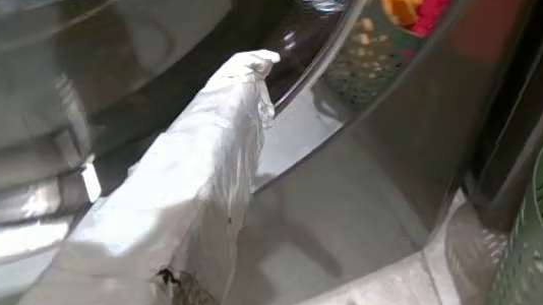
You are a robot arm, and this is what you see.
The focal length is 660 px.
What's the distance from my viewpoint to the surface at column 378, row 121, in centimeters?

43.4

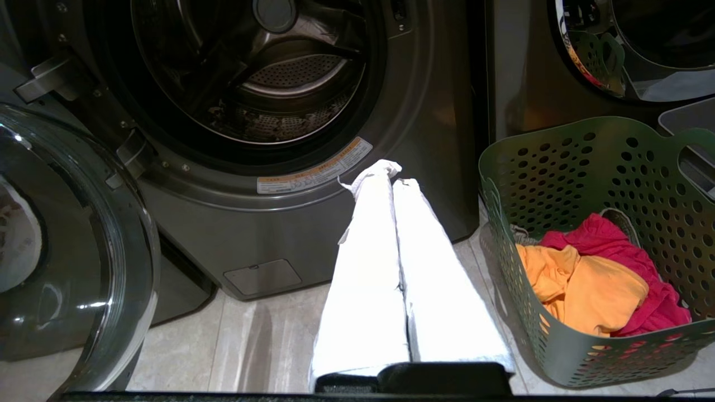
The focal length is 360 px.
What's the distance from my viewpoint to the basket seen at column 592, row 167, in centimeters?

68.8

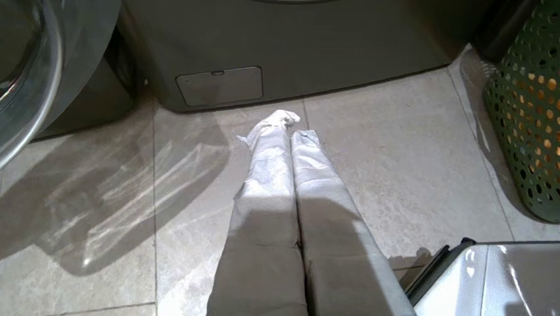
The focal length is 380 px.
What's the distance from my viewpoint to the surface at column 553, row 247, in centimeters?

47.3

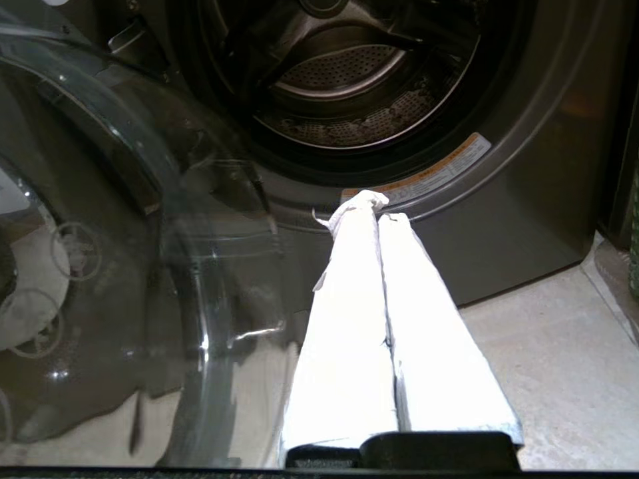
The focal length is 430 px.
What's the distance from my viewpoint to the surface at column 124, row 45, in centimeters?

47.5

